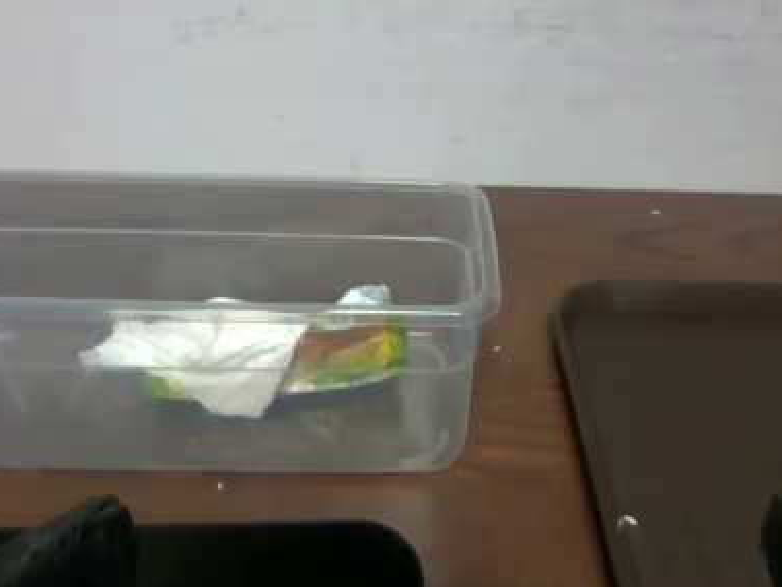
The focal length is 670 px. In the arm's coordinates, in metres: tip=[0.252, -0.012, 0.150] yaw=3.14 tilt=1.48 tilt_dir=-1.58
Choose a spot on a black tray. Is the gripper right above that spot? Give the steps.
Black tray: pixel (285, 567)
Where the gripper would land: below the picture
Offset right in the picture ≈ -0.054 m
Offset up in the picture ≈ 0.094 m
Picture right, in the arm's axes = (cos(yaw), sin(yaw)) = (cos(3.14), sin(3.14)) = (-1.000, 0.002)
Picture up, in the arm's axes = (-sin(yaw), cos(yaw)) = (-0.002, -1.000)
Move = offset right * picture right + offset up * picture up = -0.054 * (-1.000, 0.002) + 0.094 * (-0.002, -1.000) = (0.054, -0.094) m
Goal = tip + move = (0.252, -0.012) + (0.054, -0.094) = (0.306, -0.106) m
Distance to move = sqrt(0.054^2 + (-0.094)^2) = 0.108 m
Lined up (within 0.02 m)? 0.108 >= 0.02, so no
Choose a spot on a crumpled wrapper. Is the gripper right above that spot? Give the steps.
Crumpled wrapper: pixel (235, 355)
Where the gripper would land: below the picture
Offset right in the picture ≈ -0.082 m
Offset up in the picture ≈ 0.152 m
Picture right, in the arm's axes = (cos(yaw), sin(yaw)) = (cos(3.14), sin(3.14)) = (-1.000, 0.002)
Picture up, in the arm's axes = (-sin(yaw), cos(yaw)) = (-0.002, -1.000)
Move = offset right * picture right + offset up * picture up = -0.082 * (-1.000, 0.002) + 0.152 * (-0.002, -1.000) = (0.082, -0.152) m
Goal = tip + move = (0.252, -0.012) + (0.082, -0.152) = (0.334, -0.164) m
Distance to move = sqrt(0.082^2 + (-0.152)^2) = 0.173 m
Lined up (within 0.02 m)? 0.173 >= 0.02, so no
